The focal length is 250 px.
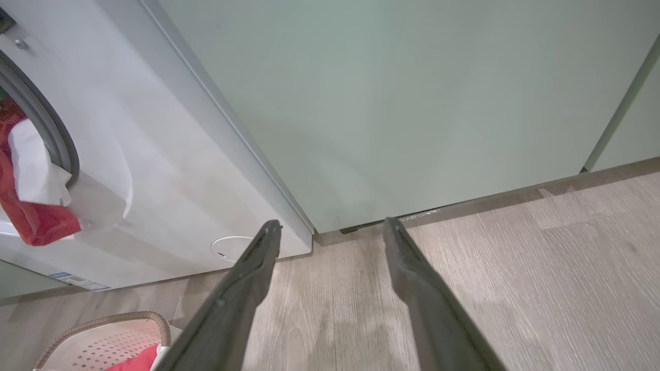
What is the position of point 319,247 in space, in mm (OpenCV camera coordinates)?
(-22, 124, 517)

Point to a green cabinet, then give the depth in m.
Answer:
(412,103), 0.248 m

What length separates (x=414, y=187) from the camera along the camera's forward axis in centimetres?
35.4

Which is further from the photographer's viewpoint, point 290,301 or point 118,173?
point 290,301

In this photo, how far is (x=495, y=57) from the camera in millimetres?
218

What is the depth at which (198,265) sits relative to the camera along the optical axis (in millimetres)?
500

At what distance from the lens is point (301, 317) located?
440mm

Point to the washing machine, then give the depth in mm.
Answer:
(154, 169), 285 mm

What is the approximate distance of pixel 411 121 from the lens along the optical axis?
26.5 centimetres

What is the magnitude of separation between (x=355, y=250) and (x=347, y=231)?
40 mm

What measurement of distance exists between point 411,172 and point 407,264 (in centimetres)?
26.6

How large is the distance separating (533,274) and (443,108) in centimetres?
31.0

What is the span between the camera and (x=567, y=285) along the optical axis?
351 millimetres

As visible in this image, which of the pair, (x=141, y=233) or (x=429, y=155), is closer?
(x=429, y=155)

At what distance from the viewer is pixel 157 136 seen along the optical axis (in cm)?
24.9

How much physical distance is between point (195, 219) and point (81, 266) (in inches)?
13.48

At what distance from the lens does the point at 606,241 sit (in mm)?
368

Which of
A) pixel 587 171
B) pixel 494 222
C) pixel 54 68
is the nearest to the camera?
pixel 54 68

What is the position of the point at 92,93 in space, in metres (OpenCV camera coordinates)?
(-0.208, -0.082, 0.209)
